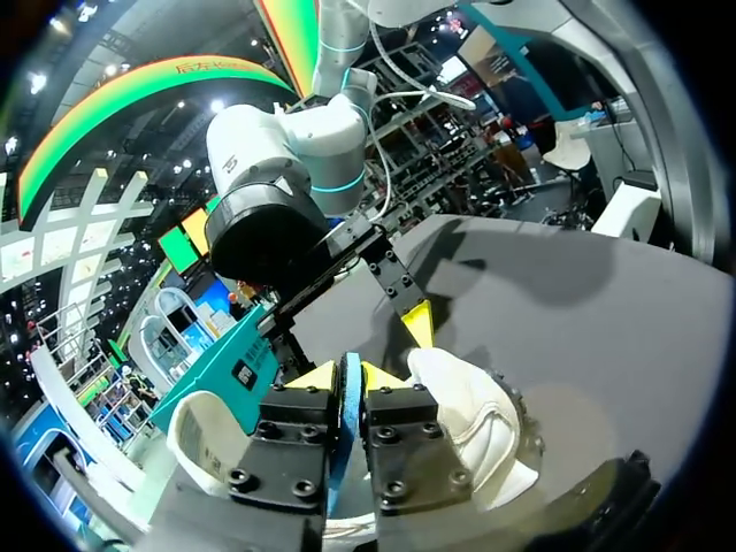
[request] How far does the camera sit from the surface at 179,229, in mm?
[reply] 5909 mm.
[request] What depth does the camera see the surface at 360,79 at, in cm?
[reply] 44.4 cm.
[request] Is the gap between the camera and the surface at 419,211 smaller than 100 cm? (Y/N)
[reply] N.
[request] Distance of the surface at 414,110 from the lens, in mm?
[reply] 1921 mm.
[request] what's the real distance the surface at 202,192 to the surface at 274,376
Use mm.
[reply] 7507 mm.
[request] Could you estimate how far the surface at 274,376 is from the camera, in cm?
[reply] 50.7 cm.
